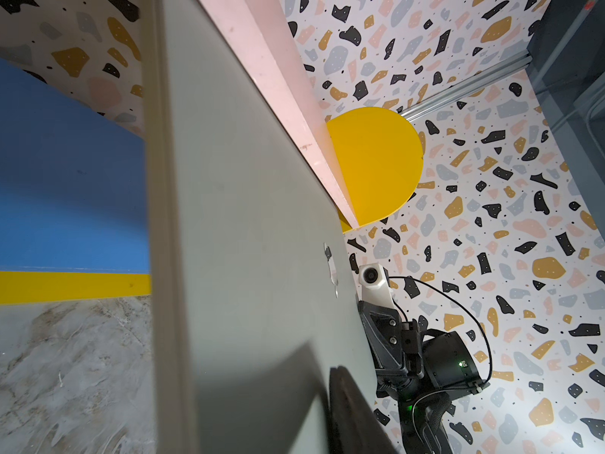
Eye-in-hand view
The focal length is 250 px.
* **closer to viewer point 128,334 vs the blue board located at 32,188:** the blue board located at 32,188
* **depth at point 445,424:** 64 centimetres
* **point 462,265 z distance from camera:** 69 centimetres
